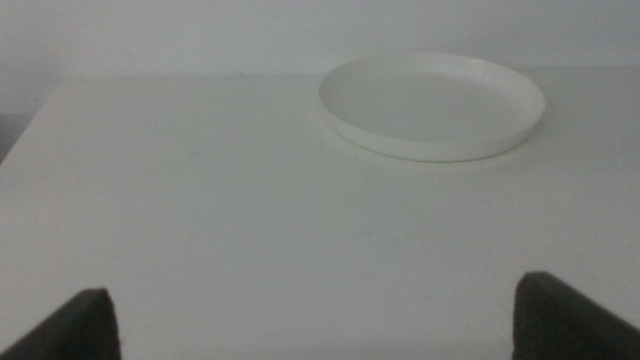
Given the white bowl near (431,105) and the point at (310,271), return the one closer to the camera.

the point at (310,271)

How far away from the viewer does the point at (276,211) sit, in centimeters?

43.5 cm

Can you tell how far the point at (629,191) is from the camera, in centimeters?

45.1 cm

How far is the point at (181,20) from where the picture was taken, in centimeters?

60.6 cm

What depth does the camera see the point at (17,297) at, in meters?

0.364 m

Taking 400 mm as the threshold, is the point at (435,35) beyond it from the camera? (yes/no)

yes

